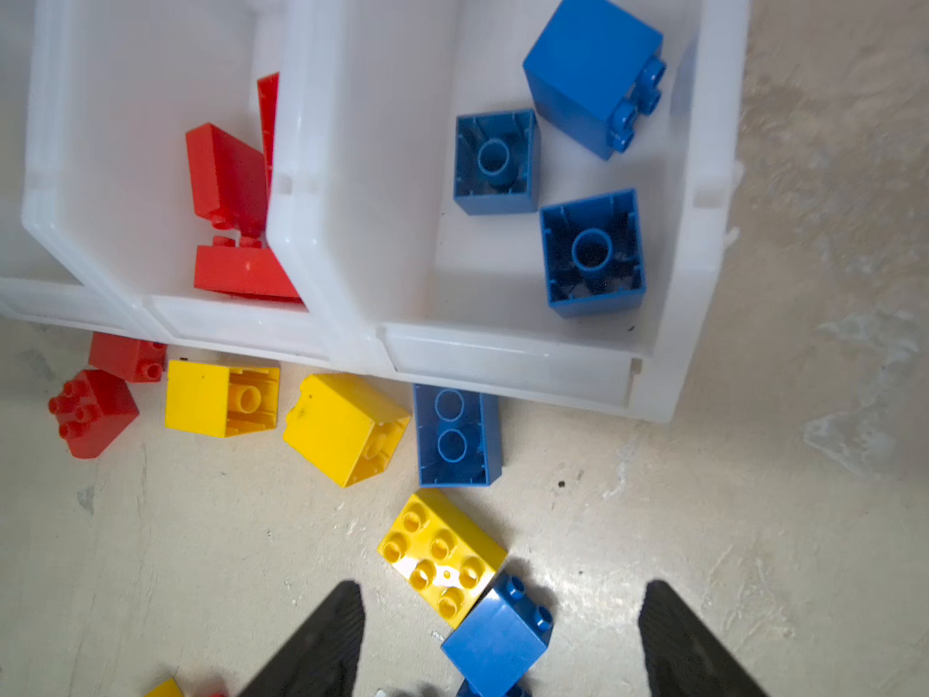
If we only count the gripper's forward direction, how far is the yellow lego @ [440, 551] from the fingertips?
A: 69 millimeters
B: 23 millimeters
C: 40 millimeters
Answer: A
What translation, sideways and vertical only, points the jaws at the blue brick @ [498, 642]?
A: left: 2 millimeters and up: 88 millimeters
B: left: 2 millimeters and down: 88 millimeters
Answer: B
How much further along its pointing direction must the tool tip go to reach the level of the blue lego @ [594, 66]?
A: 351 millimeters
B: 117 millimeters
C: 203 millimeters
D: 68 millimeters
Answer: B
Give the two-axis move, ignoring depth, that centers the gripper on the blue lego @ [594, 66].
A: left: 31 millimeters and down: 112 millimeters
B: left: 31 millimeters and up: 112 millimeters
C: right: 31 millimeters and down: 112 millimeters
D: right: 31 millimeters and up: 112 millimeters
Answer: D
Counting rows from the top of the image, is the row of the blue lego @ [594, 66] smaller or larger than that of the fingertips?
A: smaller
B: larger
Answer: A
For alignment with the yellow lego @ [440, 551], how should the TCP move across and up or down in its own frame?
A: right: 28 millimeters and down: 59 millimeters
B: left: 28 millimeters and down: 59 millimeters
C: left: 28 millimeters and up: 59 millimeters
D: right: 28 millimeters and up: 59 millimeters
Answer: B
